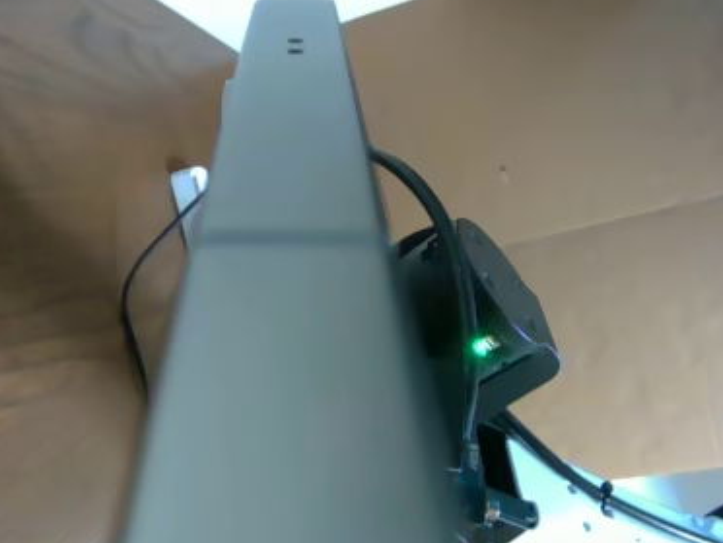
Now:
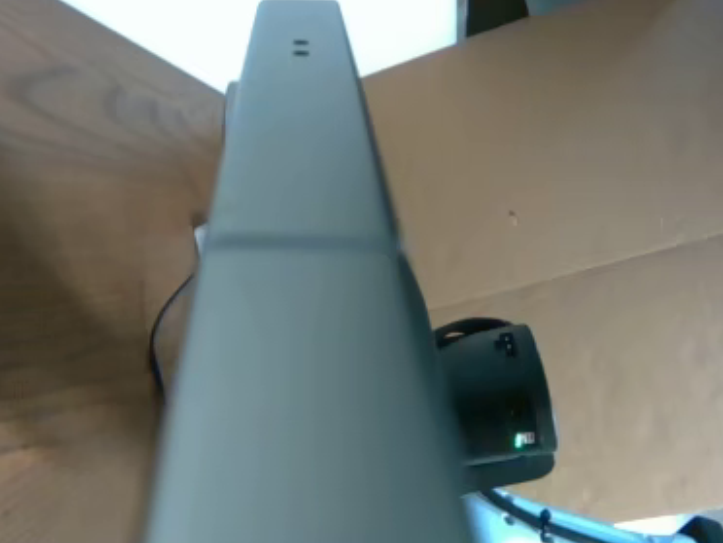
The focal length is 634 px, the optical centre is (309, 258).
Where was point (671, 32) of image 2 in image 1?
out of view
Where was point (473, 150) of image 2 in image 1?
[466, 101]
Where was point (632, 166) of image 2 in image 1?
[630, 123]
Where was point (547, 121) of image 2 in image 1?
[545, 73]
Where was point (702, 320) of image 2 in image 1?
[690, 284]
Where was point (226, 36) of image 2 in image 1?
out of view
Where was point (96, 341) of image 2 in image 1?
[59, 293]
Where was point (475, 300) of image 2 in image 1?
hidden
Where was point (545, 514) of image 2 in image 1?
moved
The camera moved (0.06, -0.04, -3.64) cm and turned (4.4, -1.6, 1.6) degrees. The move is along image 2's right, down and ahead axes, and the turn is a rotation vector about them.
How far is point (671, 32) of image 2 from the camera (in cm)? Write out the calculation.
In image 1: out of view, so can't triangulate
Depth by eye ≈ 94.7 cm
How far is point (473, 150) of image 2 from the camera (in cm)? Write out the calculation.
In image 1: (466, 101)
Lens distortion: small
Corrected for the turn = (466, 101) rotated by (-4.4, 1.6, -1.6) degrees = (478, 146)
Disparity in x = 478 - 473 = 5 px, too small to triangulate
Depth by eye ≈ 103.9 cm
